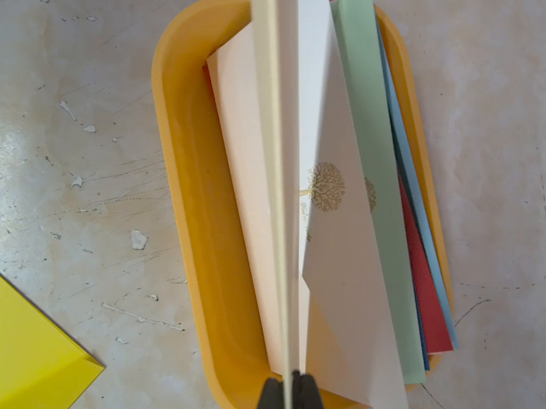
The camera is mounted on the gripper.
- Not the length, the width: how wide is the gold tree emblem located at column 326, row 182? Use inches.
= 0.8
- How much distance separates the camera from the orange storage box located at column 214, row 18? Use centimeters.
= 21.0
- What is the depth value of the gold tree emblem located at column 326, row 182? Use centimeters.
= 18.6
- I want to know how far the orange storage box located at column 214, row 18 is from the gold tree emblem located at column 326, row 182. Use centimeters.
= 11.9
